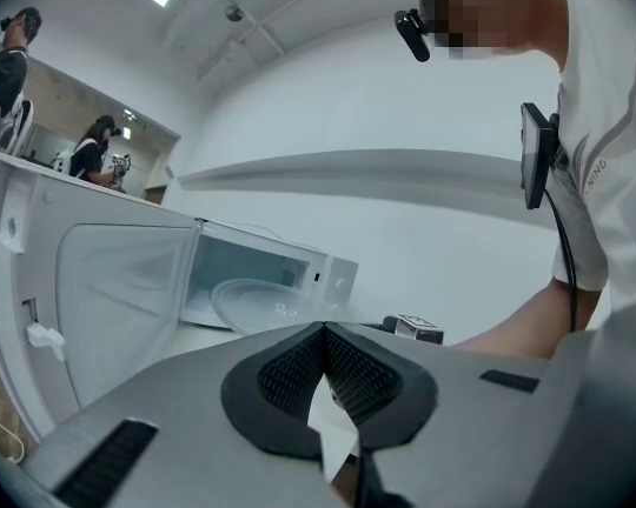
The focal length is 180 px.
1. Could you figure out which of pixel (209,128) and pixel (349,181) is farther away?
pixel (209,128)
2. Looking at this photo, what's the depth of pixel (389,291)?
about 27 inches
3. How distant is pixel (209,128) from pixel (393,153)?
about 97 inches
